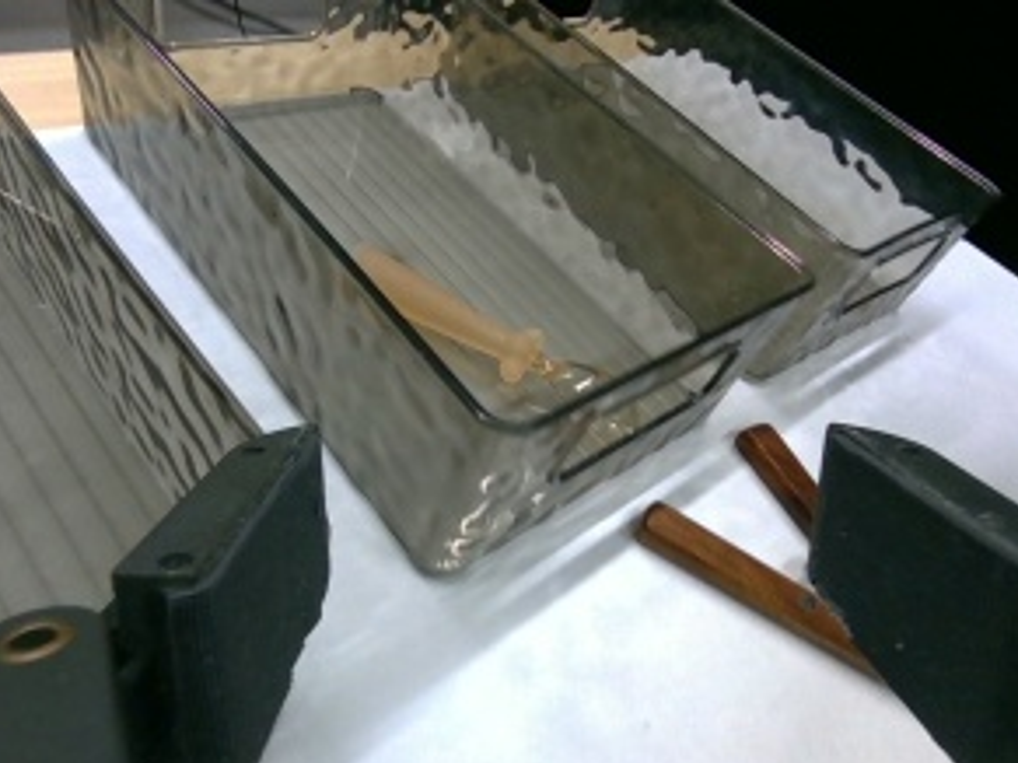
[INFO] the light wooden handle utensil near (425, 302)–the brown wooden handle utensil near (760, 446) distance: 0.146m
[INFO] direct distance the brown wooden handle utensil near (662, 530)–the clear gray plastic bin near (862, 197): 0.270m
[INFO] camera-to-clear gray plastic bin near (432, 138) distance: 0.389m
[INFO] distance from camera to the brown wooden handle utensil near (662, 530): 0.258m
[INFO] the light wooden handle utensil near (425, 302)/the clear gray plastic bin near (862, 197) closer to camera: The light wooden handle utensil
